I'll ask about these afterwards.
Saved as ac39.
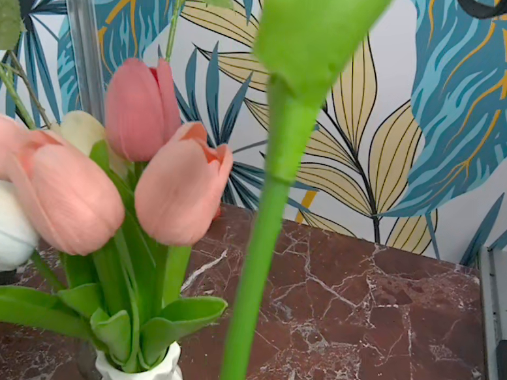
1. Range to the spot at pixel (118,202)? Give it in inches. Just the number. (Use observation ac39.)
6.7
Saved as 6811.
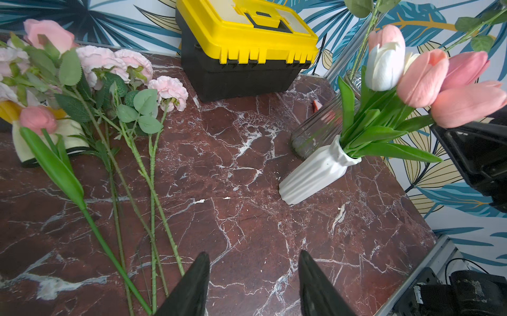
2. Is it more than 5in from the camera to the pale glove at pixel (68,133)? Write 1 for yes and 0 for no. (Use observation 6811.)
1
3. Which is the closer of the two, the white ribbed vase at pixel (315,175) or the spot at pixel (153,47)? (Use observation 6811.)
white ribbed vase at pixel (315,175)
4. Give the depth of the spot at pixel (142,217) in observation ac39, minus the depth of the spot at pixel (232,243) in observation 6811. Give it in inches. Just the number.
-5.8
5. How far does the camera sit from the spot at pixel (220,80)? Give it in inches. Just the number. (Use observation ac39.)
30.9
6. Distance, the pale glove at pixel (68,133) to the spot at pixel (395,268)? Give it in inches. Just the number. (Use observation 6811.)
28.9
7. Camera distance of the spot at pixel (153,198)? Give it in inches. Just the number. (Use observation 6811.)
11.8
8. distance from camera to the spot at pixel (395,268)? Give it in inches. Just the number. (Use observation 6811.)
17.5
